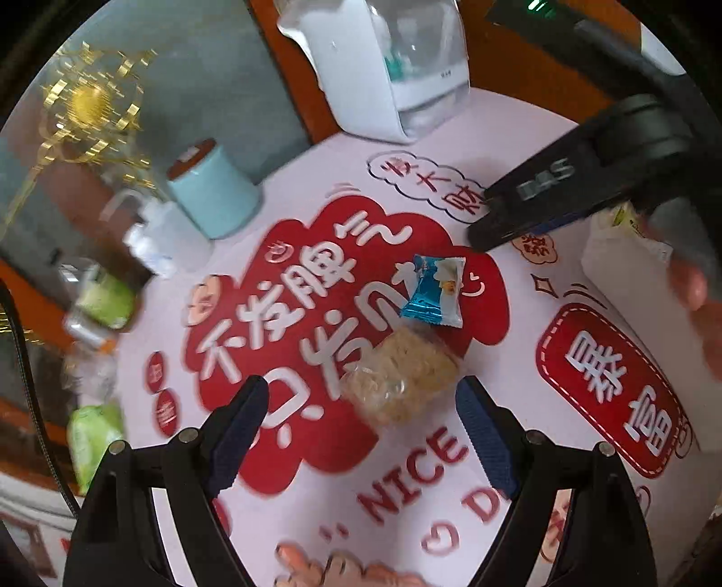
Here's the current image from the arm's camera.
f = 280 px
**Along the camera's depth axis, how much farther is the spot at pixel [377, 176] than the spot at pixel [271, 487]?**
Close to 0.156 m.

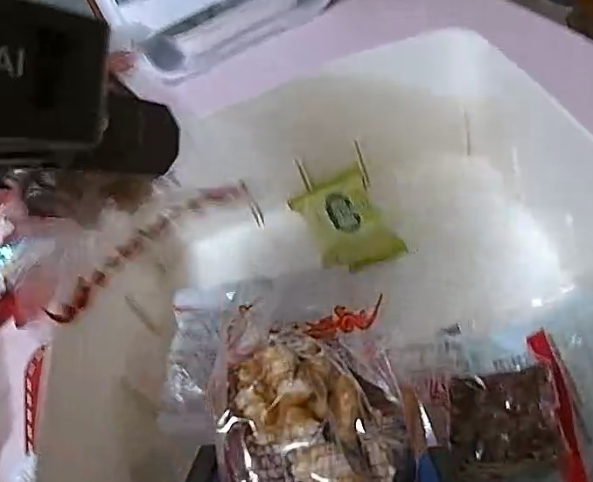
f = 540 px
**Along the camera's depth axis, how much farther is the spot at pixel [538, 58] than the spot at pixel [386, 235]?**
Close to 0.114 m.

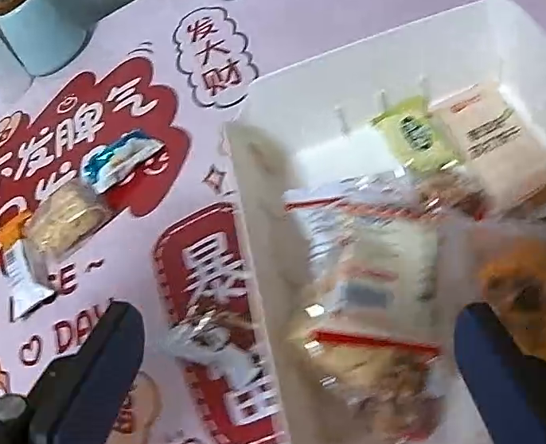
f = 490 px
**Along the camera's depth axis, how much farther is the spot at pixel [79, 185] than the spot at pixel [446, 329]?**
Close to 0.211 m.

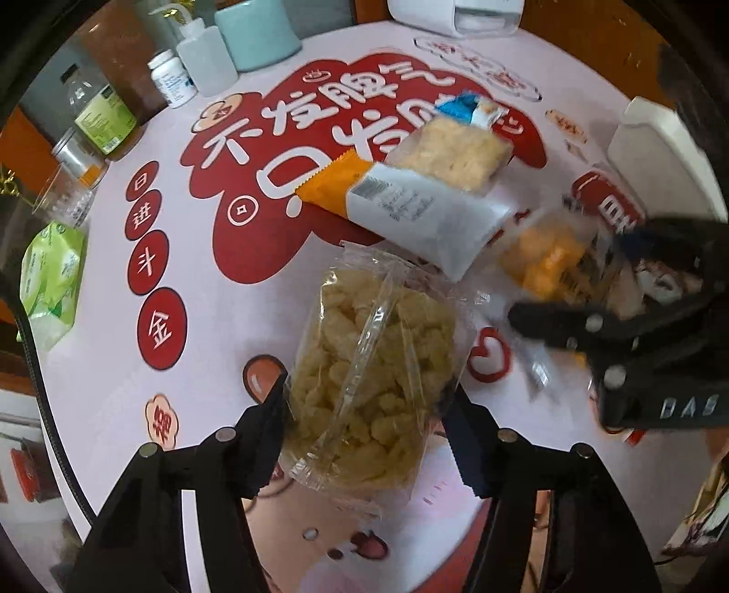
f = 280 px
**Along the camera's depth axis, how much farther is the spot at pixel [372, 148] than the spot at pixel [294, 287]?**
Close to 0.029 m.

